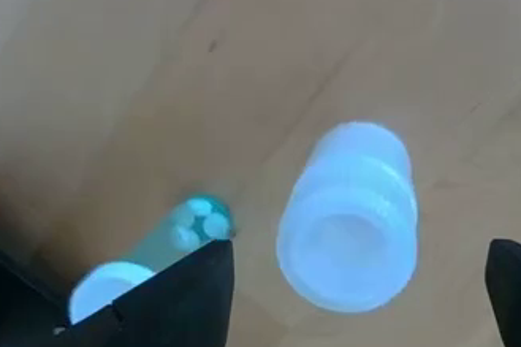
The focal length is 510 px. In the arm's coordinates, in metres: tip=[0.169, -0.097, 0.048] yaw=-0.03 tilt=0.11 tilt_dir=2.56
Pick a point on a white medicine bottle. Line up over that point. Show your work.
White medicine bottle: pixel (344, 219)
Going straight down, the gripper lands at: (357, 259)
Gap right in the picture ≈ -0.003 m
Gap up in the picture ≈ 0.009 m
Picture right, in the arm's axes = (cos(yaw), sin(yaw)) = (cos(-0.03), sin(-0.03)) = (1.000, -0.030)
Picture up, in the arm's axes = (-sin(yaw), cos(yaw)) = (0.030, 1.000)
Move = gap right · picture right + gap up · picture up = -0.003 · (1.000, -0.030) + 0.009 · (0.030, 1.000) = (-0.003, 0.009) m
Goal = tip + move = (0.169, -0.097) + (-0.003, 0.009) = (0.166, -0.088) m
Length of the move = √((-0.003)² + 0.009²) = 0.009 m
Lined up already (within 0.02 m)? 0.009 < 0.02, so yes
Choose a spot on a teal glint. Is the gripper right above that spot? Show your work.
Teal glint: pixel (195, 222)
Going straight down, the gripper lands at: (357, 259)
Gap right in the picture ≈ -0.055 m
Gap up in the picture ≈ -0.015 m (measured in the arm's xy plane; from this camera angle, the point appears above the landing spot)
Picture right, in the arm's axes = (cos(yaw), sin(yaw)) = (cos(-0.03), sin(-0.03)) = (1.000, -0.030)
Picture up, in the arm's axes = (-sin(yaw), cos(yaw)) = (0.030, 1.000)
Move = gap right · picture right + gap up · picture up = -0.055 · (1.000, -0.030) + (-0.015) · (0.030, 1.000) = (-0.055, -0.013) m
Goal = tip + move = (0.169, -0.097) + (-0.055, -0.013) = (0.114, -0.110) m
Length of the move = √((-0.055)² + (-0.013)²) = 0.057 m
Lined up (within 0.02 m)? 0.057 ≥ 0.02, so no
